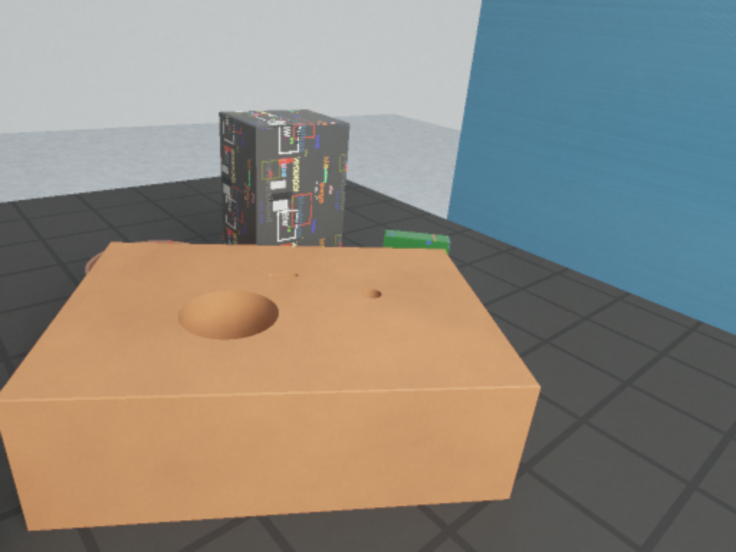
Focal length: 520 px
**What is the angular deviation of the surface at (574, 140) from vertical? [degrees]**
approx. 0 degrees

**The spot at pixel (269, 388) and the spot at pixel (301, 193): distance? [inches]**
approx. 6.7 in

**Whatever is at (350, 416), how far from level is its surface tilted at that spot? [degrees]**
approx. 90 degrees

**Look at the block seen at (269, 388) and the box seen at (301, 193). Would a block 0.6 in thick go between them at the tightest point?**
yes

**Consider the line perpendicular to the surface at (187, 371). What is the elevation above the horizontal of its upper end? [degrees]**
approx. 90 degrees

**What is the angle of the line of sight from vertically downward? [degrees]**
approx. 64 degrees

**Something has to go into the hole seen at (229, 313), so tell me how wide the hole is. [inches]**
approx. 1.7 in

